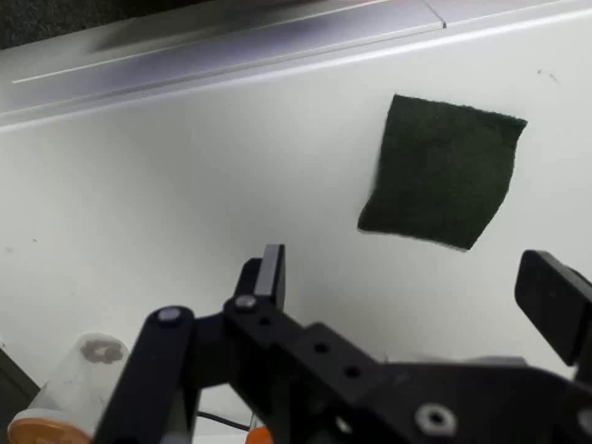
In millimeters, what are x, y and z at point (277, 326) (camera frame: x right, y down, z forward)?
(-5, 26, 106)

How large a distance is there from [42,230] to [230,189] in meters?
0.222

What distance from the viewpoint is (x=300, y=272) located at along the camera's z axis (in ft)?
1.573

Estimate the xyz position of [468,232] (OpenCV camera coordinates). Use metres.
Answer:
(0.168, 0.011, 0.409)

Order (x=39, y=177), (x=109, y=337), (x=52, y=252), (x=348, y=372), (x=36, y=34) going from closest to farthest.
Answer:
(x=348, y=372) → (x=39, y=177) → (x=52, y=252) → (x=109, y=337) → (x=36, y=34)

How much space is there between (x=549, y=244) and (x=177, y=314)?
440 mm

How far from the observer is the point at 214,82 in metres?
0.367

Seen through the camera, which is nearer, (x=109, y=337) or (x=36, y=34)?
(x=109, y=337)

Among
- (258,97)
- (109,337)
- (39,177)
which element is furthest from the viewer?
(109,337)

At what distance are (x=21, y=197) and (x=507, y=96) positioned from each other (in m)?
0.478

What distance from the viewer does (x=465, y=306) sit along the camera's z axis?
0.496 m

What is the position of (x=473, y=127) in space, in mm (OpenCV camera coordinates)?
(152, -80, 358)

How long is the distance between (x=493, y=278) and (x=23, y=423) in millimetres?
537

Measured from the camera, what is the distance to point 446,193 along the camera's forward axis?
0.377m

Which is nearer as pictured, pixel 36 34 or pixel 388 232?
pixel 388 232

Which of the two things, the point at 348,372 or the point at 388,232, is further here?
the point at 388,232

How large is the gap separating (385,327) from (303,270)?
0.136 meters

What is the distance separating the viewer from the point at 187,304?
0.521m

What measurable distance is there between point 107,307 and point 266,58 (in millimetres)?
364

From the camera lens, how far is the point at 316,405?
0.087 meters

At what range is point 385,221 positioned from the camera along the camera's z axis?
41.6 centimetres

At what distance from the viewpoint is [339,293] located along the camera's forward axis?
0.496 metres

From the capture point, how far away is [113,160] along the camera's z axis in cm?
41.2
